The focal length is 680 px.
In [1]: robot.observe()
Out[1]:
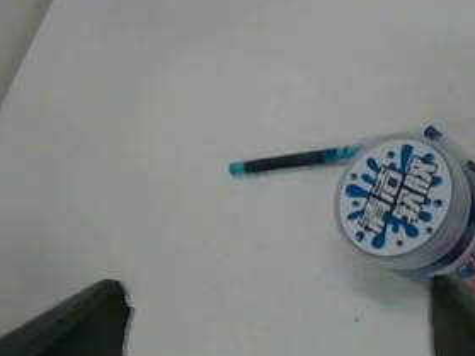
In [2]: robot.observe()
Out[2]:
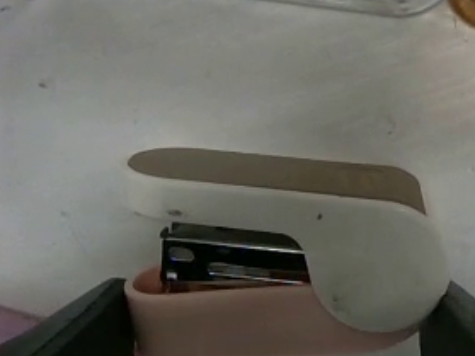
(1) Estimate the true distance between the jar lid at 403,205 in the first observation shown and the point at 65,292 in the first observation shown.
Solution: 12.8 inches
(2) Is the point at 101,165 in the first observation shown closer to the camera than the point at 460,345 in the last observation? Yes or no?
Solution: no
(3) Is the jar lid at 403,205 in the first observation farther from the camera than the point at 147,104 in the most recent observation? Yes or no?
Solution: yes
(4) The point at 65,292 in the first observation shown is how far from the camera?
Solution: 21.4 inches
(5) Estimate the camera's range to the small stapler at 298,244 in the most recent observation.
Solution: 5.1 inches
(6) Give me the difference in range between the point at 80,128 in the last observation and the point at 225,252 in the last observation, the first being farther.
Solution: 0.8 inches
